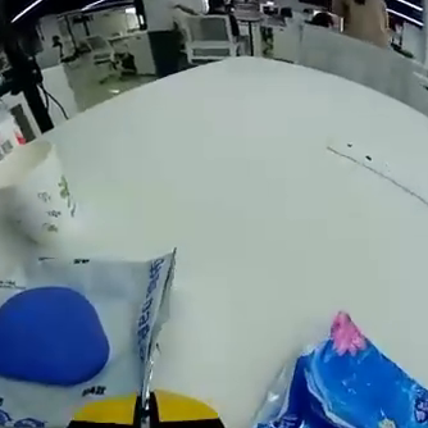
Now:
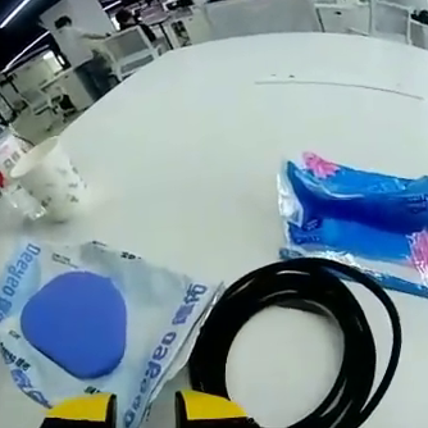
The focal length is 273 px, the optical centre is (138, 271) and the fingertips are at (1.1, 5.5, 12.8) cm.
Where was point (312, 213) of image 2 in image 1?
[296, 408]
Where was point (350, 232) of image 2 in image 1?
out of view
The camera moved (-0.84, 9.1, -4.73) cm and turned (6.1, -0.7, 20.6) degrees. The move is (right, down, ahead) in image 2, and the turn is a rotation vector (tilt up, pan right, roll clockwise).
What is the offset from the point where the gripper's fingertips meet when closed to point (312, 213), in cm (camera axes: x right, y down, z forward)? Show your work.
Match in image 1: (296, 408)
Lens distortion: too large to triangulate
Depth by eye: about 15.1 cm
Right of the camera: about 11.5 cm
Down from the camera: about -3.9 cm
Offset = (right, down, depth) - fingertips = (11.5, -3.9, 15.1) - (1.1, 5.5, 12.8) = (10.4, -9.4, 2.3) cm
Is that point where the fingertips would close? no
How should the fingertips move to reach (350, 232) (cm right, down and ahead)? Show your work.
Match in image 1: out of view, so can't triangulate
Depth by eye: about 13.4 cm
Right of the camera: about 13.6 cm
Down from the camera: about -2.5 cm
Offset = (right, down, depth) - fingertips = (13.6, -2.5, 13.4) - (1.1, 5.5, 12.8) = (12.5, -8.0, 0.6) cm
Is that point where the fingertips would close? no
